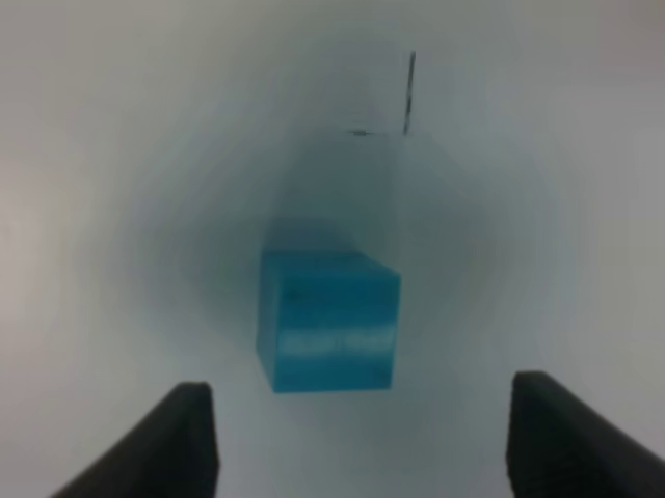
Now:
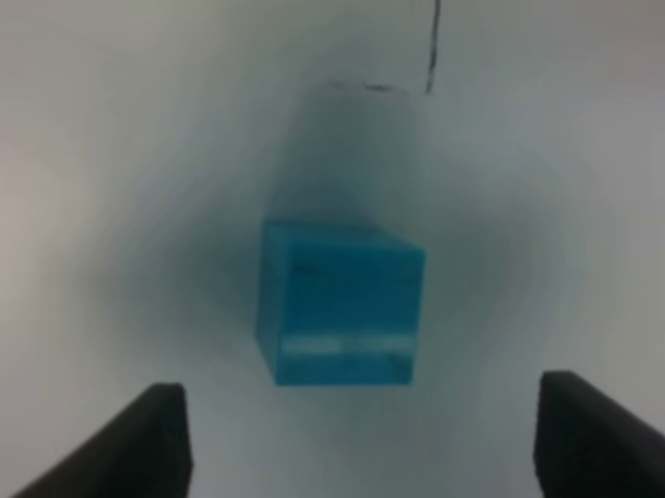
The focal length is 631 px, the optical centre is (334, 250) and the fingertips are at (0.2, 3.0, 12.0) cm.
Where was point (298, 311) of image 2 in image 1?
[290, 330]
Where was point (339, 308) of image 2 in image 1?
[326, 326]
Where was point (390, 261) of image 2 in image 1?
[369, 286]
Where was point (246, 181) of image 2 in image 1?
[247, 218]
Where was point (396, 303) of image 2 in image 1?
[375, 319]
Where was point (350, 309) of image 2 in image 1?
[336, 326]
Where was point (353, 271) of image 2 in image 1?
[338, 295]
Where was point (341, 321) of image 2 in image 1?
[328, 336]
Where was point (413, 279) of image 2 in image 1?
[390, 300]
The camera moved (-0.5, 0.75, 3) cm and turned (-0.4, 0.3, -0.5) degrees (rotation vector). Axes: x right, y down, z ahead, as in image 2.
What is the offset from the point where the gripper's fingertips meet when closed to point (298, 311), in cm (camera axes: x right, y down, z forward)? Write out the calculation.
Same point in image 1: (290, 330)
Lens distortion: small
With the camera's turn undone = (290, 330) rotated by (0.4, -0.3, 0.5) degrees = (286, 325)
Disparity in y = 325 - 311 = 14 px
Pixels from centre = 325 - 250 = 75 px
Depth = (focal length × move down - pixels from centre × move ahead) / disparity = (631 × 0.75 - 75 × 3) / 14 = (473.25 - 225) / 14 = 248.25 / 14 = 17.7 cm
Right of the camera = (x - centre x) × depth / focal length = (298 - 334) × 17.7 / 631 = -1.0 cm
Down from the camera = (y - centre y) × depth / focal length = (311 - 250) × 17.7 / 631 = 1.7 cm
Offset = (right, down, depth) - fingertips = (-1.0, 1.7, 17.7) - (0.2, 3.0, 12.0) = (-1.2, -1.3, 5.7) cm
Between the fingers? no
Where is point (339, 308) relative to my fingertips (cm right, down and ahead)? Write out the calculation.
Same point in image 1: (326, 326)
Lens distortion: small
With the camera's turn undone = (326, 326) rotated by (0.4, -0.3, 0.5) degrees = (322, 321)
Disparity in x = 322 - 339 = -17 px
Pixels from centre = 322 - 334 = -12 px
Depth = (focal length × move right - pixels from centre × move ahead) / disparity = (631 × (-0.5) - (-12) × 3) / (-17) = (-315.5 - (-36)) / (-17) = -279.5 / (-17) = 16.4 cm
Right of the camera = (x - centre x) × depth / focal length = (339 - 334) × 16.4 / 631 = 0.1 cm
Down from the camera = (y - centre y) × depth / focal length = (308 - 250) × 16.4 / 631 = 1.5 cm
Offset = (right, down, depth) - fingertips = (0.1, 1.5, 16.4) - (0.2, 3.0, 12.0) = (-0.1, -1.5, 4.4) cm
Between the fingers? no
